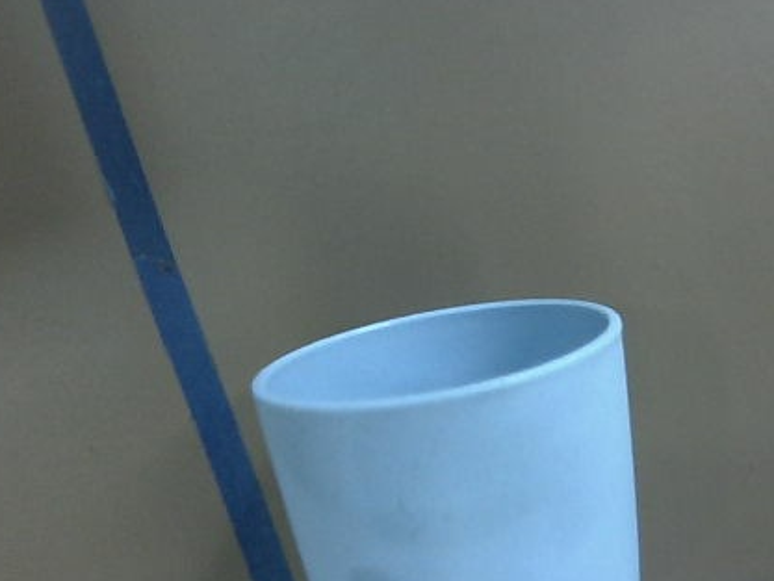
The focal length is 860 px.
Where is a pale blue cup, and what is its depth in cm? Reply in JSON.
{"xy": [451, 444], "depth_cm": 14.6}
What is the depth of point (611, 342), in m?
0.164
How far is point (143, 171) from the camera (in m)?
0.212
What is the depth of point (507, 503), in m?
0.150
